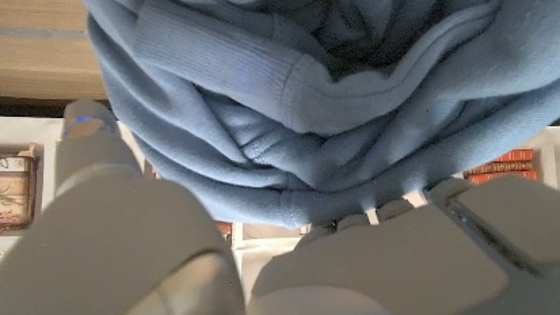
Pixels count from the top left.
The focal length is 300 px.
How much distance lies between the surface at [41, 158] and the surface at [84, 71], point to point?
7.9 inches

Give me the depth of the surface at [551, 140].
20.4 inches

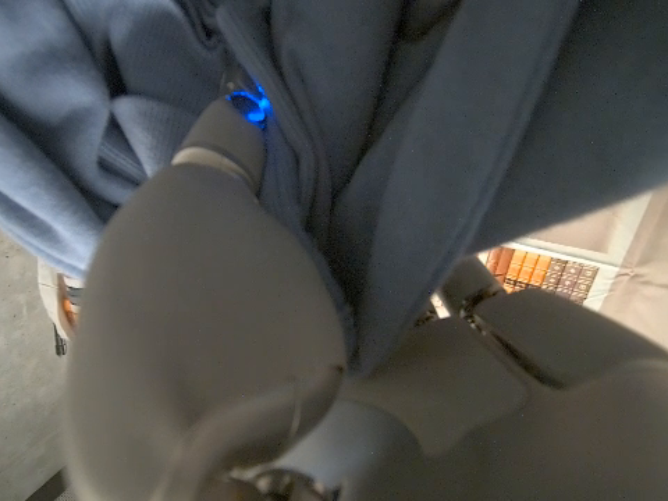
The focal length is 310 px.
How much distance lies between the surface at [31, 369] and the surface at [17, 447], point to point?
9.7 inches

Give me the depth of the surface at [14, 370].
33.2 inches

